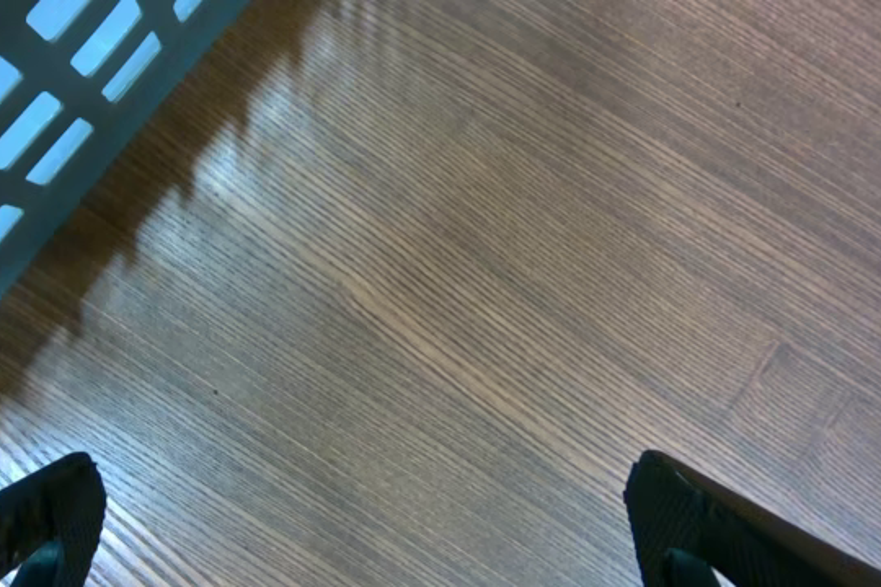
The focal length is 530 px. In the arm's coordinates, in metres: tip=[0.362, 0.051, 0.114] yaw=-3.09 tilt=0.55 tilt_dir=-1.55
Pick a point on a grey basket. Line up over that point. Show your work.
Grey basket: pixel (5, 90)
Where the gripper would land: (363, 403)
Error right in the picture ≈ -0.094 m
Error up in the picture ≈ 0.090 m
Picture right, in the arm's axes = (cos(yaw), sin(yaw)) = (cos(-3.09), sin(-3.09)) = (-0.999, -0.052)
Picture up, in the arm's axes = (-sin(yaw), cos(yaw)) = (0.052, -0.999)
Move = error right · picture right + error up · picture up = -0.094 · (-0.999, -0.052) + 0.090 · (0.052, -0.999) = (0.099, -0.085) m
Target = tip + move = (0.362, 0.051) + (0.099, -0.085) = (0.461, -0.034) m
Length of the move = √(0.099² + (-0.085)²) = 0.130 m
Lined up to begin with (within 0.02 m)? 0.130 ≥ 0.02, so no
